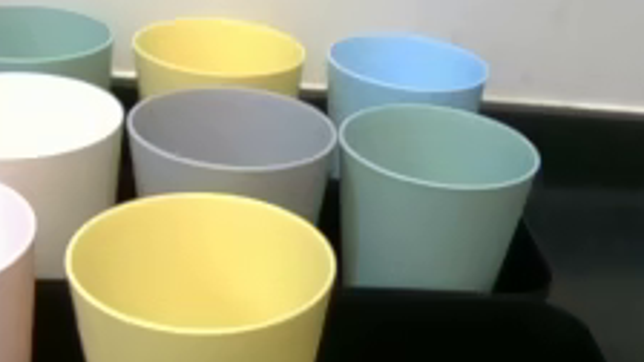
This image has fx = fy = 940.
Operator: Is the teal cup near (421, 188) under 0.04 metres wide?
Robot: no
Operator: Moving the teal cup near (421, 188) toward the yellow cup near (196, 265): is that a move to the left or to the right in this view?
Robot: left
Operator: If the black tray near (478, 360) had to go to where the teal cup near (421, 188) is, what would the move be in the camera's left/right, up/down and forward/back directions?
Robot: 0.023 metres left, then 0.062 metres up, then 0.026 metres back
Operator: is the yellow cup near (196, 265) down or up from the teal cup near (421, 188) in the frame
Robot: down
